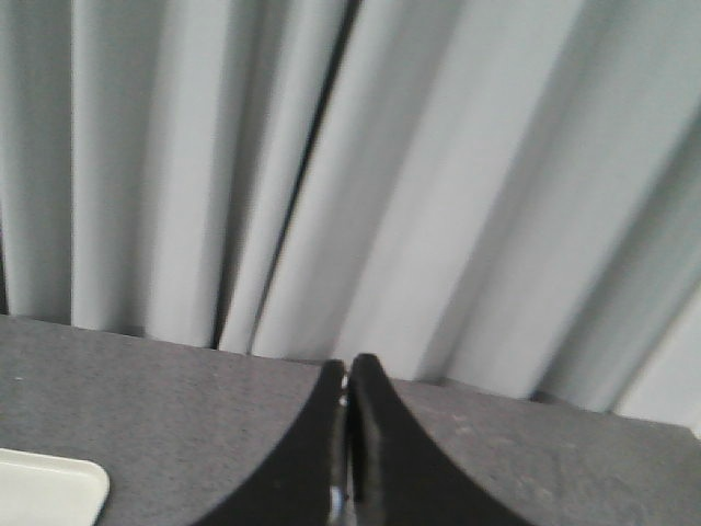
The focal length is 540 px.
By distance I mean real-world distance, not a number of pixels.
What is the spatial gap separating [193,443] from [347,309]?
0.262 metres

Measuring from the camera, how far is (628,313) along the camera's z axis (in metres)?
0.726

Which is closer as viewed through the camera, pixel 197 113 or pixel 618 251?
pixel 197 113

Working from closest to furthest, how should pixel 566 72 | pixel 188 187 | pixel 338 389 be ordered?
pixel 338 389 < pixel 566 72 < pixel 188 187

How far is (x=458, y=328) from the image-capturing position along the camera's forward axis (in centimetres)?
75.0

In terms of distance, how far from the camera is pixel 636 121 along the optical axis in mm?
586

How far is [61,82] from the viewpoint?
1.972 ft

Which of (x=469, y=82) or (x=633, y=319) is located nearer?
(x=469, y=82)

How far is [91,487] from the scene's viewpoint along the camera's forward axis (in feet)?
1.778

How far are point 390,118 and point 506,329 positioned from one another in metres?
0.341

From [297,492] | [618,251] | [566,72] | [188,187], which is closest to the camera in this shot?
[297,492]

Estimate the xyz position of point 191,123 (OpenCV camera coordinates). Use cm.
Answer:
(-16.8, -13.7, 58.3)

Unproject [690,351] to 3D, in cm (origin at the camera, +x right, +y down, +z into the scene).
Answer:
(45.6, 13.4, 72.2)

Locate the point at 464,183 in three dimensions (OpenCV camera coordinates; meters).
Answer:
(0.136, -0.077, 0.621)

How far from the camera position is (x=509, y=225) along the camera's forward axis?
67.0cm

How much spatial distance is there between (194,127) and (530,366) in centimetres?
54.6

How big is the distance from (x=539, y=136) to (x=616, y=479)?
1.464 feet

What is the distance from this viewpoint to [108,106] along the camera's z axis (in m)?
0.587

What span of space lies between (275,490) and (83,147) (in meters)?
0.612

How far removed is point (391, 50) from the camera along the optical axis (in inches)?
21.57

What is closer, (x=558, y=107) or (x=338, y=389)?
(x=338, y=389)

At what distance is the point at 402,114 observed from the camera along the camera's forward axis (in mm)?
601

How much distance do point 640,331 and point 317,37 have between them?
0.559 meters
